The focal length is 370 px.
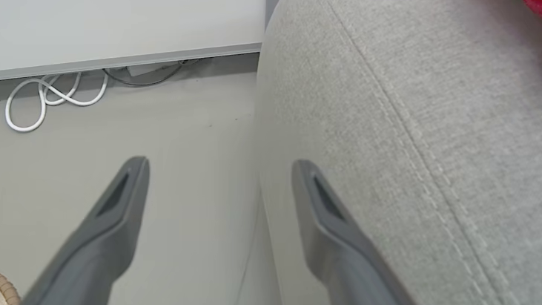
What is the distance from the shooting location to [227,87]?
2.358 ft

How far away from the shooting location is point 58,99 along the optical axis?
0.664 m

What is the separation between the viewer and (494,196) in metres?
0.141

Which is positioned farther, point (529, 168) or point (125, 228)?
point (529, 168)

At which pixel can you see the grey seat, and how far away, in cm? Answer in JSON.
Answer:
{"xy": [418, 147], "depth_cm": 16.6}

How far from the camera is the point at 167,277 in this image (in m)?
0.455

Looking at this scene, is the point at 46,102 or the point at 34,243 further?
the point at 46,102

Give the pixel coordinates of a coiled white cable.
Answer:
(48, 98)

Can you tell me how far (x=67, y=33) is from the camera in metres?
0.581

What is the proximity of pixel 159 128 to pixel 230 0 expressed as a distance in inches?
10.05

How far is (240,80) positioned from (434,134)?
600 mm

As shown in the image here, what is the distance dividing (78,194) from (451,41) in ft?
1.734

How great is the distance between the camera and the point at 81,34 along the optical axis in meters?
0.587

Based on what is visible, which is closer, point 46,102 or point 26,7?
point 26,7

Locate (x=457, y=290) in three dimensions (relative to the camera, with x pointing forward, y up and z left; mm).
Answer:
(132, -47, -64)

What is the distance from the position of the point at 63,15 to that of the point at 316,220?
640 millimetres

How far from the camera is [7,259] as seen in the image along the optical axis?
17.65 inches

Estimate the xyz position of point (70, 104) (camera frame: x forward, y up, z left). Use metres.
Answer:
(0.661, 0.095, 0.392)

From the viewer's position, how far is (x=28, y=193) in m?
0.522
